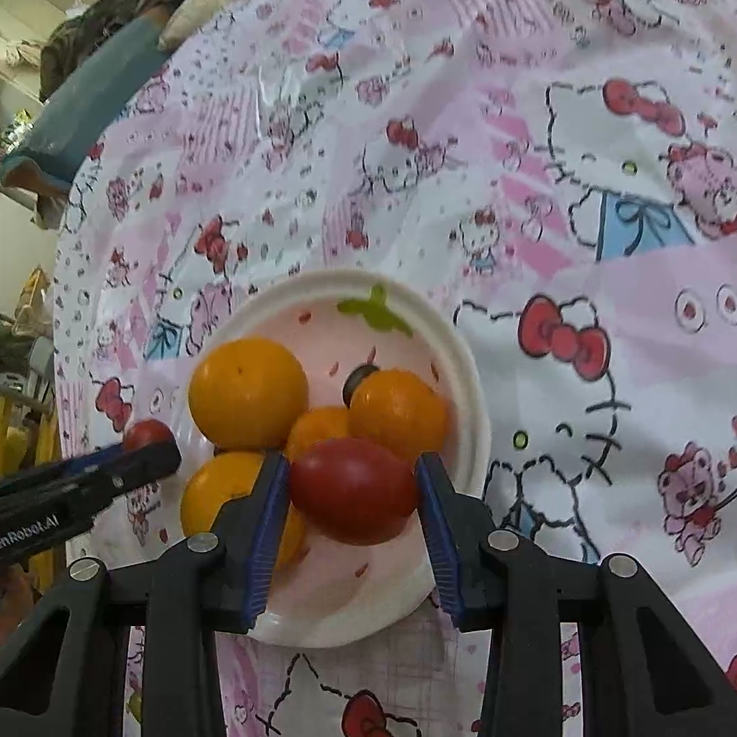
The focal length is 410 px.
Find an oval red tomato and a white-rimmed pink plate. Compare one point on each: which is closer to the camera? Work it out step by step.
Oval red tomato: pixel (352, 487), depth ≈ 10.6 cm
White-rimmed pink plate: pixel (336, 319), depth ≈ 22.8 cm
Depths: 10.6 < 22.8
Closer: oval red tomato
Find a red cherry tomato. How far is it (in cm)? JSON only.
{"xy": [145, 433], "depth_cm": 19.5}
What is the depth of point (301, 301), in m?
0.236
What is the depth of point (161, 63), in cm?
52.4
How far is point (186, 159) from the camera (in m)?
0.375
